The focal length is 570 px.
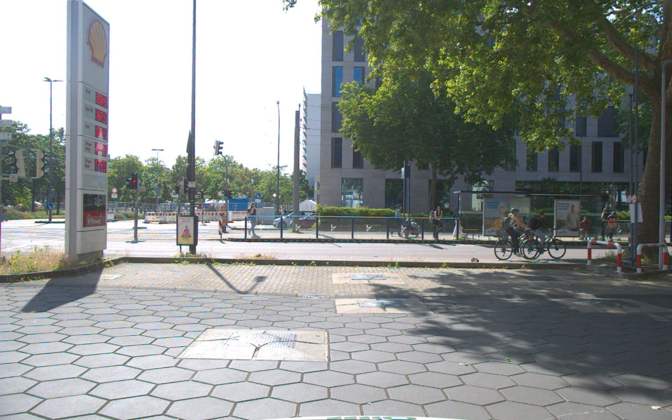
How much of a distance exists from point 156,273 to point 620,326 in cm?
935

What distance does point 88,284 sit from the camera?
10641 mm

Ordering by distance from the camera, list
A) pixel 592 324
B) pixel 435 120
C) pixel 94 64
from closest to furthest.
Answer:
1. pixel 592 324
2. pixel 94 64
3. pixel 435 120

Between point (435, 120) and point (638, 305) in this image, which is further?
point (435, 120)

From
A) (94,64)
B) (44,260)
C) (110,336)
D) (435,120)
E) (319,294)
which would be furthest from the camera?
(435,120)

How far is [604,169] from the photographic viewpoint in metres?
65.1

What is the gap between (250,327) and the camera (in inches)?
298

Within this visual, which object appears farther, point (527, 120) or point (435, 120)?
point (435, 120)

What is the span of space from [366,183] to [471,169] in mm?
14446

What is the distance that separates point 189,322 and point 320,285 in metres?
4.31

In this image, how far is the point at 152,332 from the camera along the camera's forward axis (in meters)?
6.98

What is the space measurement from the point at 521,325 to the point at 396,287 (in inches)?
151

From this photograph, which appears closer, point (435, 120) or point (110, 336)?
point (110, 336)

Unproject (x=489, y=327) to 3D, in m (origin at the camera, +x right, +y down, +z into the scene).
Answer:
(2.06, 1.60, 7.87)

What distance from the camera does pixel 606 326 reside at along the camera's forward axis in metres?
7.87

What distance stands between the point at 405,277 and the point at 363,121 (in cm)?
4035

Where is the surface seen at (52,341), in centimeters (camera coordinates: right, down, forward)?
(-323, 144, 633)

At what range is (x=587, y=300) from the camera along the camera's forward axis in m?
9.93

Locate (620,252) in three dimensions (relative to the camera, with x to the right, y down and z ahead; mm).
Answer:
(6469, 1025, 13101)

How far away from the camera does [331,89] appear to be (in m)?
65.2

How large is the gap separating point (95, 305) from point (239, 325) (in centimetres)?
261

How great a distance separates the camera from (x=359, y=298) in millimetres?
10285

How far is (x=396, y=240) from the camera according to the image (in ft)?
92.8
